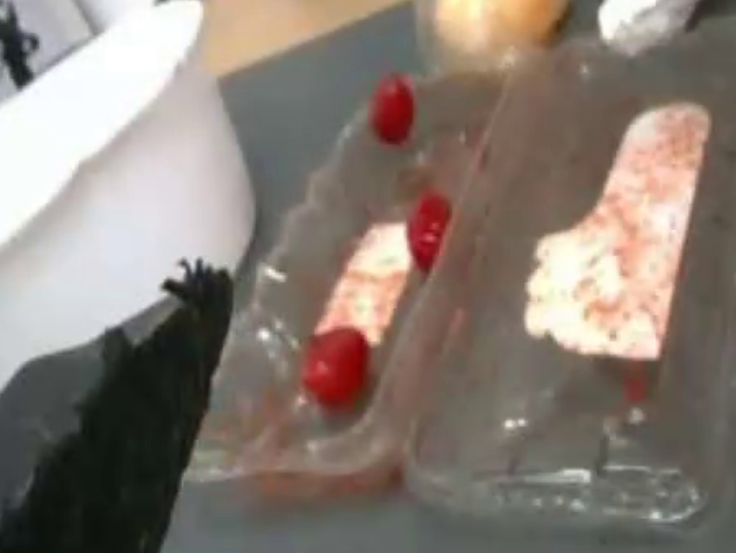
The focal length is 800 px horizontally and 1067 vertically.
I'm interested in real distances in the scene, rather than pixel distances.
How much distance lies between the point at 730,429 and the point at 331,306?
18.5cm

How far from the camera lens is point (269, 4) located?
2.700 feet

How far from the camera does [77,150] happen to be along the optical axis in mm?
573

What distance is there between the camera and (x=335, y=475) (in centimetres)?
29.0

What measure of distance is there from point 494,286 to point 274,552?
111 mm

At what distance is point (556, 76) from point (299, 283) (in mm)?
144

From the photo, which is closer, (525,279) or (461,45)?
(525,279)

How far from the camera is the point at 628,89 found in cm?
35.8

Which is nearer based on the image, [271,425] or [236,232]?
[271,425]

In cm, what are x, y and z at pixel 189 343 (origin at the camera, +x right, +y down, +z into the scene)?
(-2.4, 0.7, 11.7)

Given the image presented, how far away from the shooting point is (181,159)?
16.35 inches

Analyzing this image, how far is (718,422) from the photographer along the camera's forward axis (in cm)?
22.4

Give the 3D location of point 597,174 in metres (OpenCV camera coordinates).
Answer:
(0.097, -0.032, 0.326)

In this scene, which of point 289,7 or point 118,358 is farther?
point 289,7

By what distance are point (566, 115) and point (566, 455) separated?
0.156 m

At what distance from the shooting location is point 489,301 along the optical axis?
30.7cm

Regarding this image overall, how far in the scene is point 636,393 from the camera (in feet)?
0.806

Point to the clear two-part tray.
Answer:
(597, 263)
